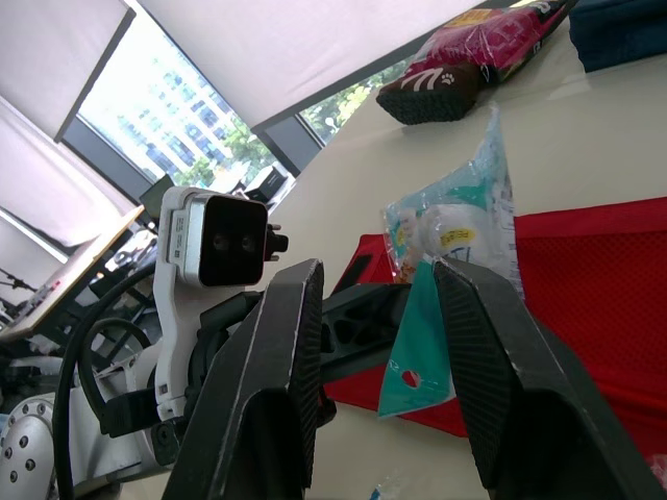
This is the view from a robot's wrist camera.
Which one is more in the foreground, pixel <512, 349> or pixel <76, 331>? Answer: Pixel <512, 349> sits closer.
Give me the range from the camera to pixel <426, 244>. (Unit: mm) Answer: It's roughly 130 mm from the lens.
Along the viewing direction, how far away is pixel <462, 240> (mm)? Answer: Roughly 123 mm from the viewpoint.
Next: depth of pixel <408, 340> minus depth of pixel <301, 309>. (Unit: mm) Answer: That's about 44 mm.
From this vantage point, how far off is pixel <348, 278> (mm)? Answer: Roughly 437 mm.
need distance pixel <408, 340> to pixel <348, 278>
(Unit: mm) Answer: It's about 320 mm.
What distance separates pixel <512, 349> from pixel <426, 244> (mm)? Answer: Just about 70 mm.
